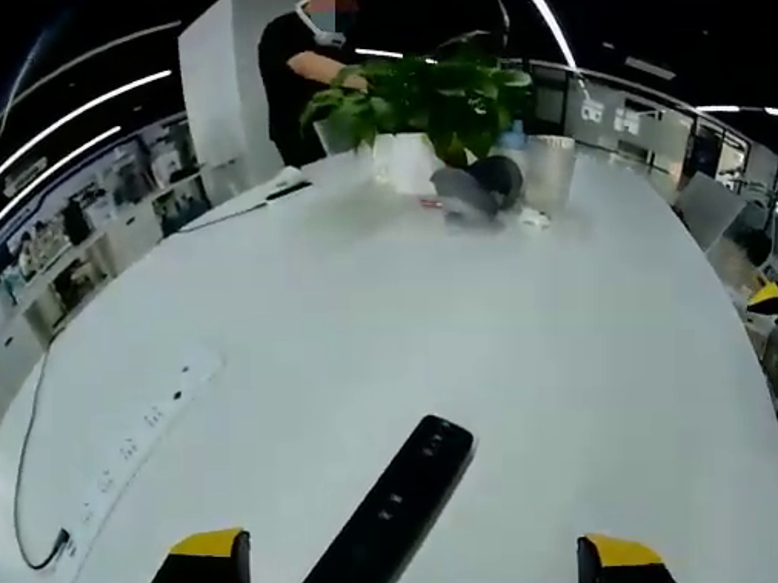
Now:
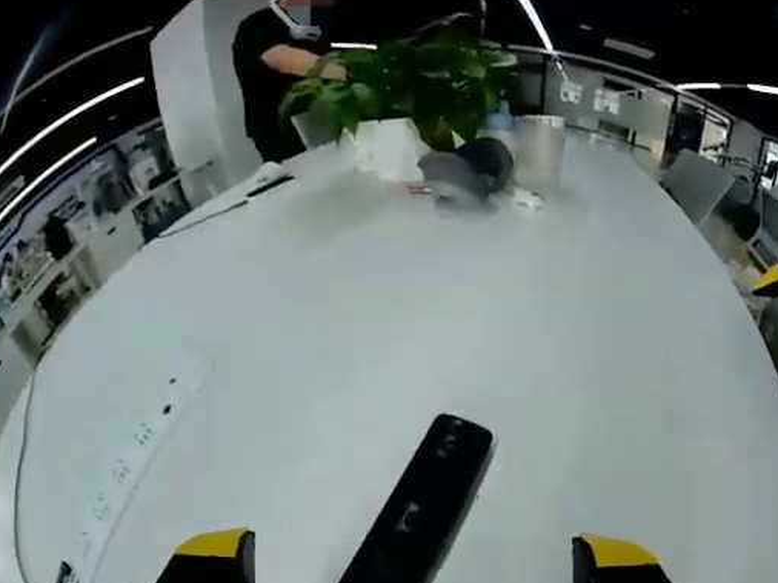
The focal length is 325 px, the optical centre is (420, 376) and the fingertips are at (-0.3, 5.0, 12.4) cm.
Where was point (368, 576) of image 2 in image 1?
[347, 556]
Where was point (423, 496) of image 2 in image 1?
[406, 489]
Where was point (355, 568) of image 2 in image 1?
[335, 549]
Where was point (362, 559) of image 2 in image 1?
[342, 541]
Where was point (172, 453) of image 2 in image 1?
[180, 438]
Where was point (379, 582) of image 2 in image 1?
[356, 562]
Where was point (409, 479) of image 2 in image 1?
[393, 472]
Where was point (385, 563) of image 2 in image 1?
[361, 546]
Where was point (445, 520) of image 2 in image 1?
[423, 511]
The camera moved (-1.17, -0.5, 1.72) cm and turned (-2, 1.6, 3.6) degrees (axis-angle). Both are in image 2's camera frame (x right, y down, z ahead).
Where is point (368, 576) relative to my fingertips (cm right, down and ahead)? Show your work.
Match in image 1: (347, 556)
Lens distortion: too large to triangulate
Depth ≈ 14.0 cm
Right of the camera ≈ -2.6 cm
Down from the camera ≈ 10.0 cm
Offset = (right, down, depth) - fingertips = (-2.6, 10.0, 14.0) - (-0.3, 5.0, 12.4) = (-2.3, 5.0, 1.6) cm
If I closed now, would that point be between the fingertips? no
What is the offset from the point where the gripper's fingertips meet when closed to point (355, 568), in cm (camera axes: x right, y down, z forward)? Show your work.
Match in image 1: (335, 549)
Lens distortion: too large to triangulate
Depth ≈ 14.2 cm
Right of the camera ≈ -3.3 cm
Down from the camera ≈ 9.7 cm
Offset = (right, down, depth) - fingertips = (-3.3, 9.7, 14.2) - (-0.3, 5.0, 12.4) = (-3.0, 4.7, 1.8) cm
If I closed now, would that point be between the fingertips? no
